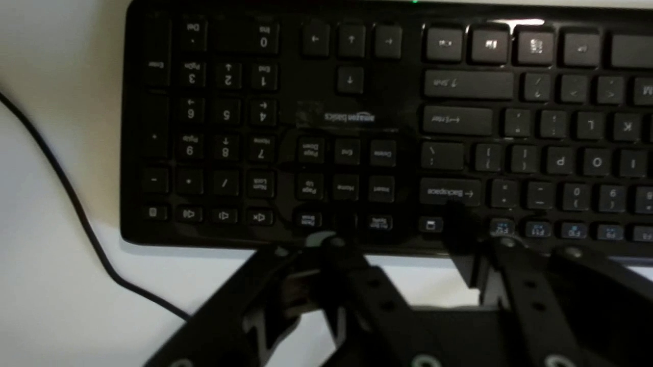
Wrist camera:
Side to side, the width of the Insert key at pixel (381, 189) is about 0.5 inches.
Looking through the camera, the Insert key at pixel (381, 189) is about 7.9 inches away.
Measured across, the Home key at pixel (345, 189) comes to 0.5 inches.
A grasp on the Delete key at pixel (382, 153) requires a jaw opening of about 0.5 inches.
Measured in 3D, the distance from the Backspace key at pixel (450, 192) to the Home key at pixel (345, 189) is 2.2 inches.
